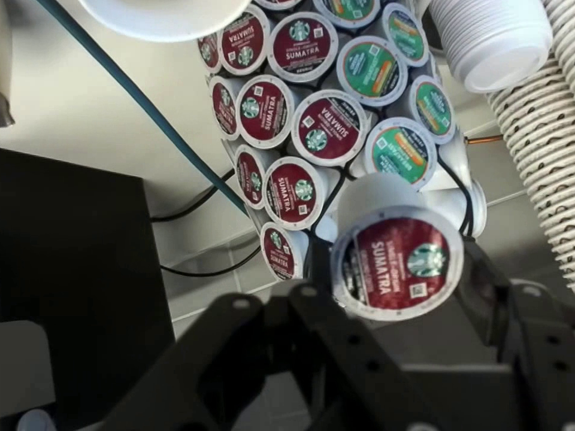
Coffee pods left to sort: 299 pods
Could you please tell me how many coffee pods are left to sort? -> There are 299 pods left to sort.
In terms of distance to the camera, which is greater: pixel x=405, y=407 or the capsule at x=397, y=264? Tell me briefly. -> The capsule at x=397, y=264, it's more distant.
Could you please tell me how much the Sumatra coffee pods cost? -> Sorry, I can't tell their price.
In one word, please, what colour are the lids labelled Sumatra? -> Red
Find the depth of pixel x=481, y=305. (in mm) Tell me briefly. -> It's 137 mm away.
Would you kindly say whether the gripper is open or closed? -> Closed, gripping an item.
